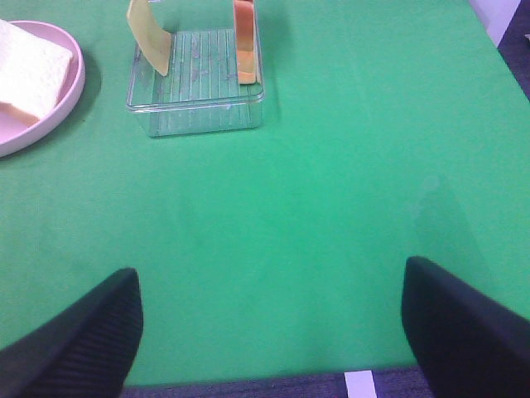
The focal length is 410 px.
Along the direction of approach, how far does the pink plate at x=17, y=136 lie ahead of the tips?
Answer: About 29.6 centimeters.
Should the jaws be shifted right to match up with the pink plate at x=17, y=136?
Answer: No.
